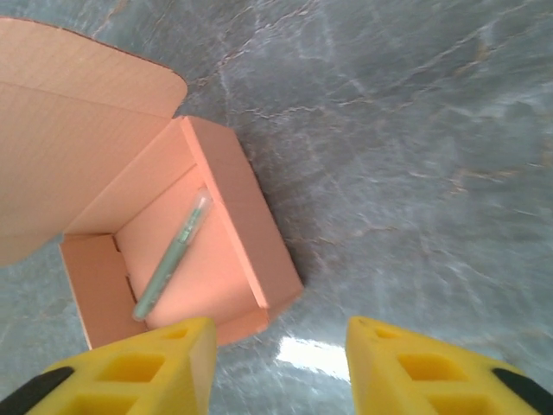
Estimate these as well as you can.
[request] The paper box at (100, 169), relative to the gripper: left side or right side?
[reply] Left
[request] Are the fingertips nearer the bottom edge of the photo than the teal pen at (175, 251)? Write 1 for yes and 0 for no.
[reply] 1
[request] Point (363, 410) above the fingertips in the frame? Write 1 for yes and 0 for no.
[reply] 0
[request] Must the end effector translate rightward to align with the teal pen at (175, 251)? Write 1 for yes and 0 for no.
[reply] 0
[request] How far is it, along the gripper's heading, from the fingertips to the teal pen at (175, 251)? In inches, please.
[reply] About 4.7 inches
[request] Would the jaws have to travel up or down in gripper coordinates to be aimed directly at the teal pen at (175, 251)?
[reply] Down
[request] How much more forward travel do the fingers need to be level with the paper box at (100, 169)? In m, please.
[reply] About 0.106 meters
